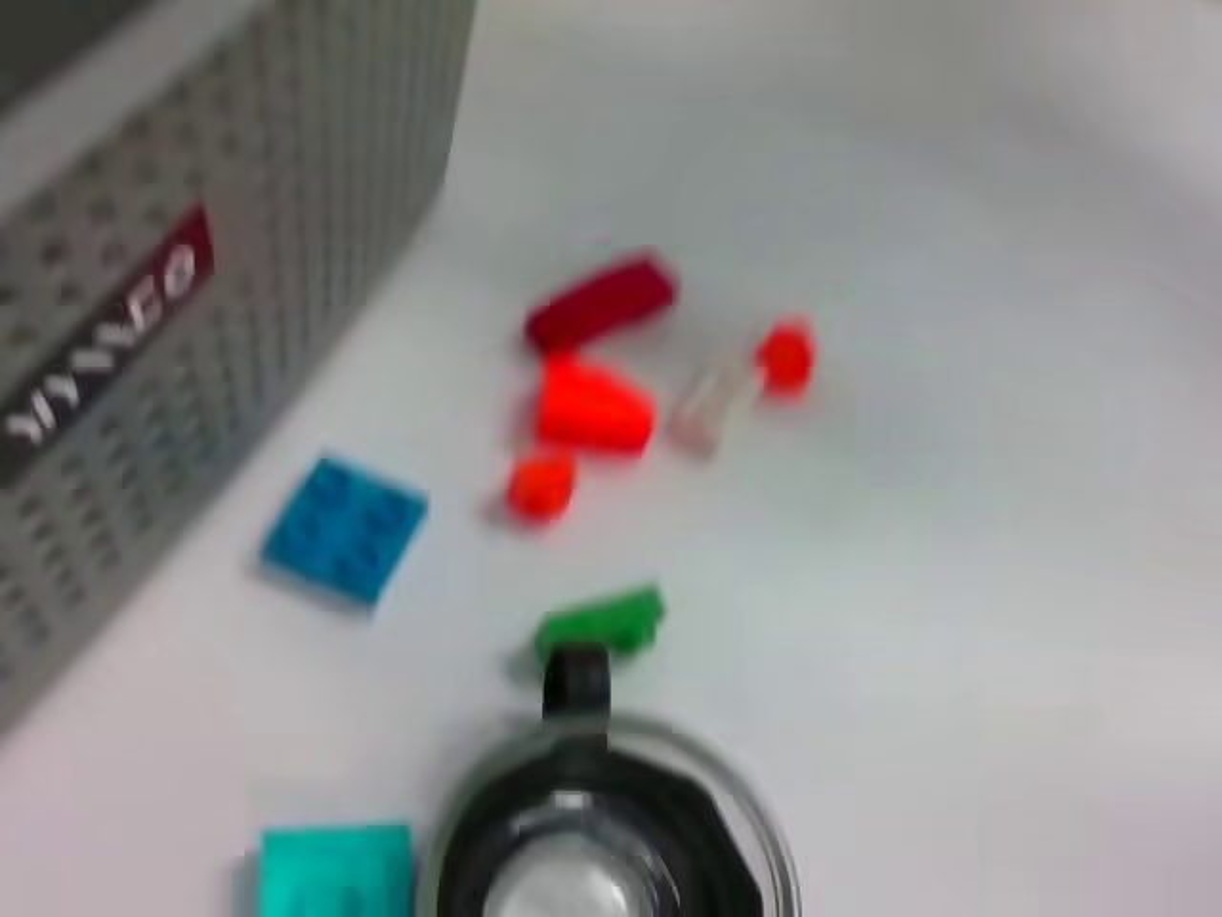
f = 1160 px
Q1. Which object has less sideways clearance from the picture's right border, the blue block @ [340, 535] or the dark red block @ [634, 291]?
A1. the dark red block

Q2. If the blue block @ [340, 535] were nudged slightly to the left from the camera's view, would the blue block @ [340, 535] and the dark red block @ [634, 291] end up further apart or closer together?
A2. further apart

